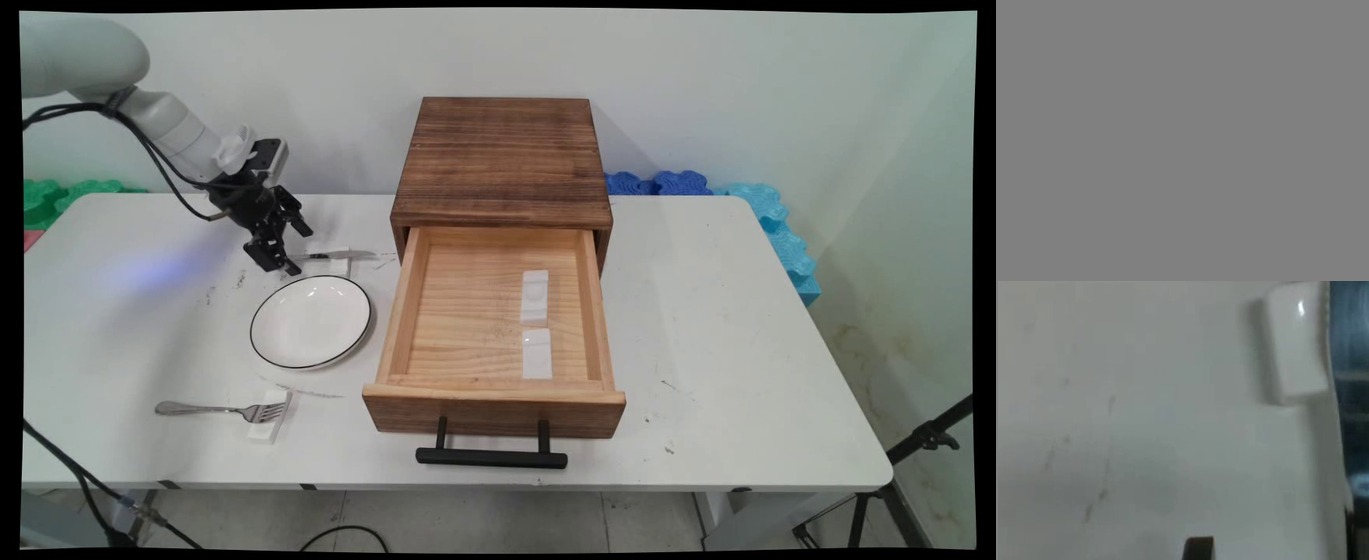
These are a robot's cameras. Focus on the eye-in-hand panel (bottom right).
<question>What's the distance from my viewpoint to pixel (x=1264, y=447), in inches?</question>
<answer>8 in</answer>
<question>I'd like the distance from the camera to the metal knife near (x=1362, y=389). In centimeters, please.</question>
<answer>19 cm</answer>
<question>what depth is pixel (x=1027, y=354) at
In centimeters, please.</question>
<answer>23 cm</answer>
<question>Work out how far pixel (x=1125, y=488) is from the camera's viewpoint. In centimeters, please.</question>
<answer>22 cm</answer>
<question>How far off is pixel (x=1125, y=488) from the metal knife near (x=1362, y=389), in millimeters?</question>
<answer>74 mm</answer>
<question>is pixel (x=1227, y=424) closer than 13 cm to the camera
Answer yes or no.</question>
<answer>no</answer>
